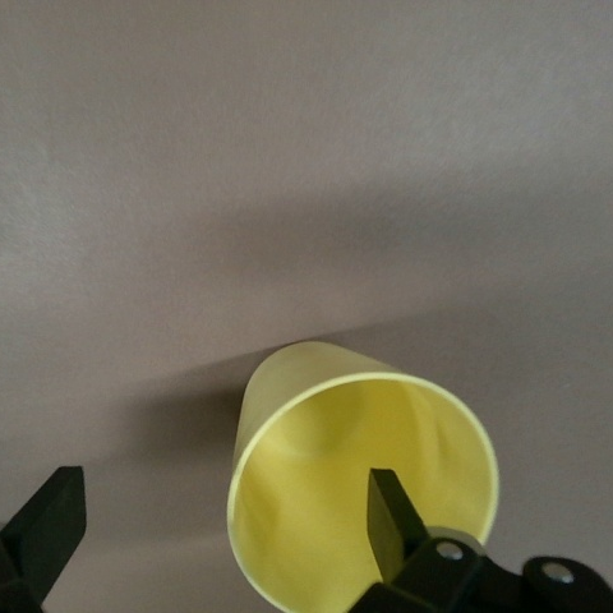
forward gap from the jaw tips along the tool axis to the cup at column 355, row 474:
0.039m
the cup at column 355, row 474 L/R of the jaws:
right
